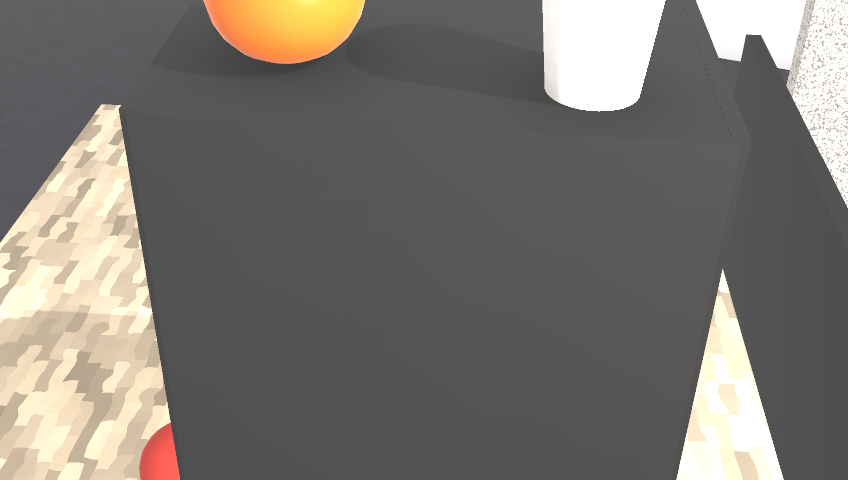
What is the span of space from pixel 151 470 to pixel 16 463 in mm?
166

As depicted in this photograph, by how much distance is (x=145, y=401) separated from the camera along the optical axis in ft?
3.281

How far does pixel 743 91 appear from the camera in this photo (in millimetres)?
1399

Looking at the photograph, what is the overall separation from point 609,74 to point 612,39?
0.059ft

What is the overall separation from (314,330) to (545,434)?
13.9 cm

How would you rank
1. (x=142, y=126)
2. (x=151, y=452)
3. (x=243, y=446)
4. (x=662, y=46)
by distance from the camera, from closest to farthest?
(x=142, y=126) < (x=662, y=46) < (x=243, y=446) < (x=151, y=452)

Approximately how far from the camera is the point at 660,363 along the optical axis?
52.9 centimetres

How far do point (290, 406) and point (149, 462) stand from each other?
0.337m

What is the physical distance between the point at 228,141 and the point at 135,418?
580 millimetres

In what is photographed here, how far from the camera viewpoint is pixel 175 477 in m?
0.840

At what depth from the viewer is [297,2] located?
18.57 inches

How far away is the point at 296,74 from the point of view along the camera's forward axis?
1.664 ft

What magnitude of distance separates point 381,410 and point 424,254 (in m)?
0.107

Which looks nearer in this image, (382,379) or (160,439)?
(382,379)

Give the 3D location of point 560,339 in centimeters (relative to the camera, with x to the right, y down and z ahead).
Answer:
(6.9, 5.1, 52.5)

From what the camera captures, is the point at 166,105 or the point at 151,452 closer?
the point at 166,105

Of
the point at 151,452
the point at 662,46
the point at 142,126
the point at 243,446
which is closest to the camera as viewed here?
the point at 142,126

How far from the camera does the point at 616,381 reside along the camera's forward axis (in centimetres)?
53.8

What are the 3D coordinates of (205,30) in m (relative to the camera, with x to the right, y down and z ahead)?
(-0.116, -0.112, 0.550)

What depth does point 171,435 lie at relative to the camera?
85.9cm

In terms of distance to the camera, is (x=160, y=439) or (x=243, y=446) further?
(x=160, y=439)

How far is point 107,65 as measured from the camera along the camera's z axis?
3811 mm

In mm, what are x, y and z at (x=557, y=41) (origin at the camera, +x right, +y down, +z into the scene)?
(60, -90, 468)
